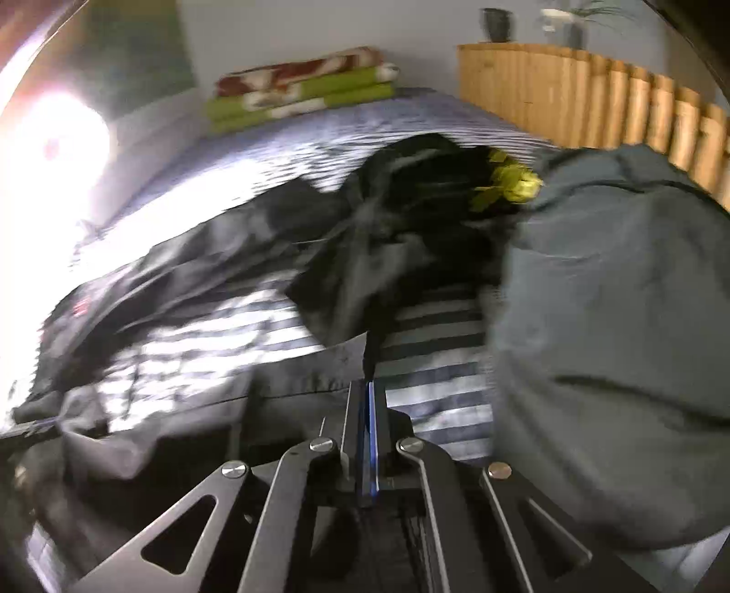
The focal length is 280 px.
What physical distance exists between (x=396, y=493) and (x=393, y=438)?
0.068 ft

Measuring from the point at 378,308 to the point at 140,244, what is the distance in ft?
1.533

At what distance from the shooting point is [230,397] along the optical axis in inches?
6.30

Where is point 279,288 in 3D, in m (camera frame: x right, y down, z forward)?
(-0.077, -0.021, 0.242)

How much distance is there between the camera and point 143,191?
685mm

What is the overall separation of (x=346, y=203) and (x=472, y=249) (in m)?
0.151

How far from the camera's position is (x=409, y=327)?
0.191m

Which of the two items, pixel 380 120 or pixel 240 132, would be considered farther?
pixel 240 132

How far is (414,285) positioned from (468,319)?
1.82 inches

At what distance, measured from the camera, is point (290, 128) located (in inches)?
26.94

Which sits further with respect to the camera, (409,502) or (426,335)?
(426,335)

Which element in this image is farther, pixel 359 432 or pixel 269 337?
pixel 269 337

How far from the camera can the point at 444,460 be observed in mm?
67

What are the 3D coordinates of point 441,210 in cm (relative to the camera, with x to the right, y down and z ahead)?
(6.7, -8.9, 22.6)

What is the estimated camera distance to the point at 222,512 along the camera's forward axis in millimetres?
44

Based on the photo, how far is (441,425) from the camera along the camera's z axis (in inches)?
5.78

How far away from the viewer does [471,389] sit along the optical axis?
156mm
